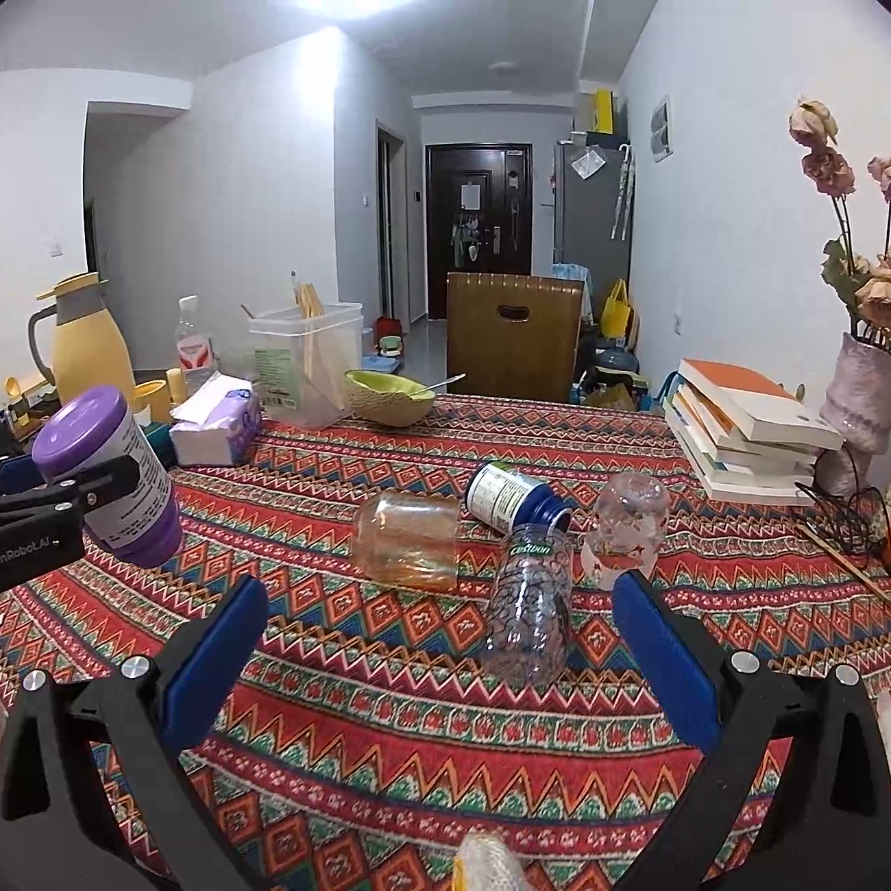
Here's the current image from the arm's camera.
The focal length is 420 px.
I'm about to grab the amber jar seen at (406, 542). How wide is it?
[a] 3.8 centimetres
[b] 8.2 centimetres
b
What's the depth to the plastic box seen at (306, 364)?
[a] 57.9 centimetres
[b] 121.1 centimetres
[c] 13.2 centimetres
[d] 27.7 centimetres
a
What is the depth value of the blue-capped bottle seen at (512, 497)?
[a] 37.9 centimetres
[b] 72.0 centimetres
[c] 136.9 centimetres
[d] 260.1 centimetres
a
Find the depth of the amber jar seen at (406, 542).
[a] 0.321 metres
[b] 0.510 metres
a
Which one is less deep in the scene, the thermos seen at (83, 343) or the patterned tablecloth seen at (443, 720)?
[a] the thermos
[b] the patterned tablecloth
b
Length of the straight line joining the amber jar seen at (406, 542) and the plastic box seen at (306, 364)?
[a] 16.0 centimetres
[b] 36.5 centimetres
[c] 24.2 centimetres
b
